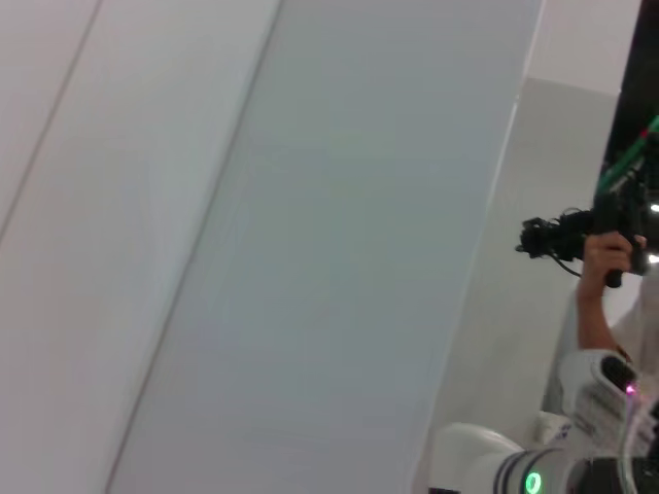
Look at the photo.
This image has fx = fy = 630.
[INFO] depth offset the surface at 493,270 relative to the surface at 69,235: 1.28 m
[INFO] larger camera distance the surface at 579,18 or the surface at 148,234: the surface at 579,18
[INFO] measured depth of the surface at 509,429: 1.81 m
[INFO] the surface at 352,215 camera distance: 0.87 m
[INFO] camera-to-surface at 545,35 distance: 1.93 m
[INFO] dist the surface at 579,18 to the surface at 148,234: 1.69 m
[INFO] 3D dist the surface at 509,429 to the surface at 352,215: 1.20 m
